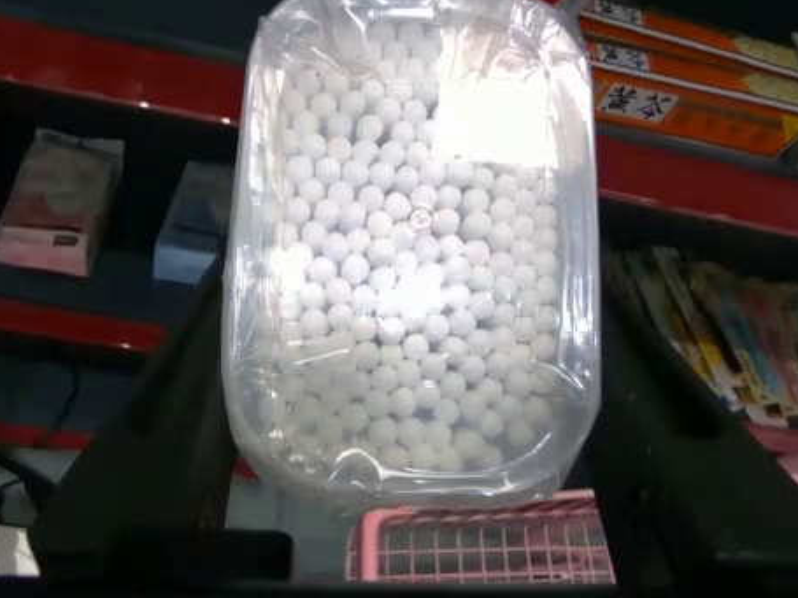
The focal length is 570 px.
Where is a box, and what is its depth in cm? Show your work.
Location: (744, 109)
Opposite edges: (691, 138), (707, 64)
Apparent size = √((707 − 691)² + (138 − 64)²) = 76 px
True size ≈ 4.9 cm
Depth = focal length × true size ÷ apparent size = 570 × 4.9 ÷ 76 = 36.8 cm
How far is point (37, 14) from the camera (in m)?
0.36
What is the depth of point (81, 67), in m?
0.37
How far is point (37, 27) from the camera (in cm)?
36.0
